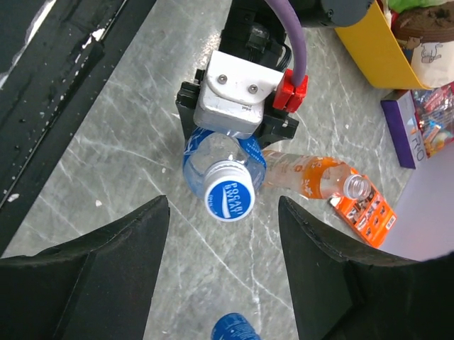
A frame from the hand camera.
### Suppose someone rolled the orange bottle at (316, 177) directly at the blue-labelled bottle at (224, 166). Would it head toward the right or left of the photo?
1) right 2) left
2

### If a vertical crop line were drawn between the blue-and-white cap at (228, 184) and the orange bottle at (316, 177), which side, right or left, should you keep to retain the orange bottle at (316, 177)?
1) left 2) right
2

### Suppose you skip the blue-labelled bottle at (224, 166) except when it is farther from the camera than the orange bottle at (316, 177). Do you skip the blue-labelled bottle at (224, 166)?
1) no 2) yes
2

